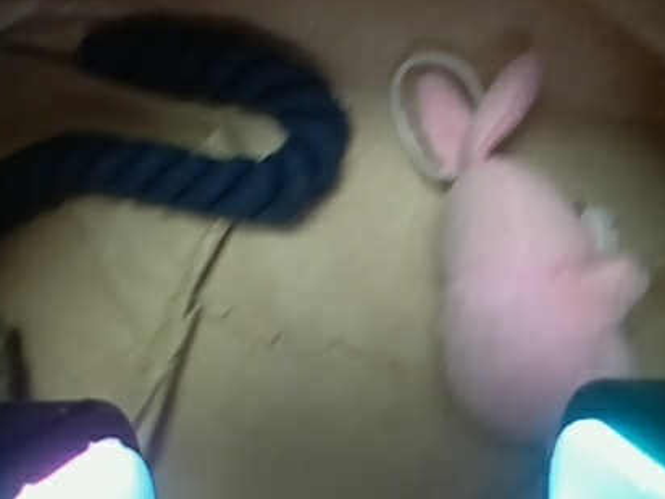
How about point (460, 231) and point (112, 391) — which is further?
point (112, 391)

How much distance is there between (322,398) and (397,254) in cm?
4.6

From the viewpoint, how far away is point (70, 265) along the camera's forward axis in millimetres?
158

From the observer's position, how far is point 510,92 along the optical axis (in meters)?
0.130

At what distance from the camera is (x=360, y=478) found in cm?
15.1

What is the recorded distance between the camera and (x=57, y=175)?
15.2 cm

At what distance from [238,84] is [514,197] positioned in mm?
78

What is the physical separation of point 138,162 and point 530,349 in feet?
0.366

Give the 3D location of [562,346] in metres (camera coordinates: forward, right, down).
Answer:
(0.108, 0.047, 0.020)

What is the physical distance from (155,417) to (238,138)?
85 millimetres

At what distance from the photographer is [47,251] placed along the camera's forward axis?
0.522 ft

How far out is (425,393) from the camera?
0.150 metres

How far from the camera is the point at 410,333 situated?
0.493 ft

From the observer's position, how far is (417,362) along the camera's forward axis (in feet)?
0.492

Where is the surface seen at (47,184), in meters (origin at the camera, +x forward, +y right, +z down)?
(0.154, -0.084, -0.019)

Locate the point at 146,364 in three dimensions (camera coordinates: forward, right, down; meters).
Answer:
(0.156, -0.055, 0.034)

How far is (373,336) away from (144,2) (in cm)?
11.3

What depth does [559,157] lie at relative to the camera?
0.463 feet

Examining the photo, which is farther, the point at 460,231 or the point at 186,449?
the point at 186,449

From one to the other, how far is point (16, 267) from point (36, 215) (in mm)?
17
